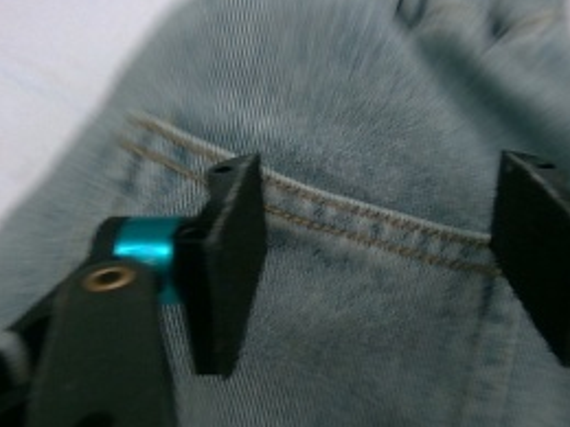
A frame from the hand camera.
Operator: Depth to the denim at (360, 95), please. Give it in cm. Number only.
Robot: 17.8
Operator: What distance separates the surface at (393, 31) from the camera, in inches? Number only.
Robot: 7.4
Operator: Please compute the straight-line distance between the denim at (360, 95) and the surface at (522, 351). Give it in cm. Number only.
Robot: 10.5
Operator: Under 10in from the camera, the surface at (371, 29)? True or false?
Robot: True.
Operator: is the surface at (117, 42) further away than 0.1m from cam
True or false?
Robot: True.
